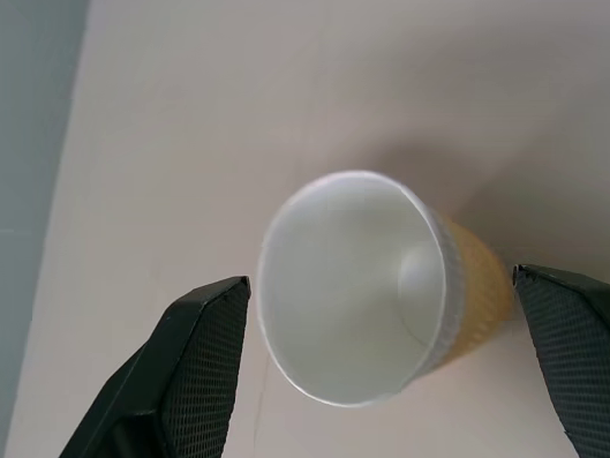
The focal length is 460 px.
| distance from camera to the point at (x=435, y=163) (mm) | 222 |
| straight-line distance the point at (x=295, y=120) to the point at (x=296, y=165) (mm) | 30 |
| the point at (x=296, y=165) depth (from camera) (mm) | 285 |
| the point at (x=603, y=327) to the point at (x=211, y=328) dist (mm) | 65 |
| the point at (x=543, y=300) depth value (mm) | 92 |
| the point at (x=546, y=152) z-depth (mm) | 187 |
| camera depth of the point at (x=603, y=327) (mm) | 69 |
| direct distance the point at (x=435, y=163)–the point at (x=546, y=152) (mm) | 51 |
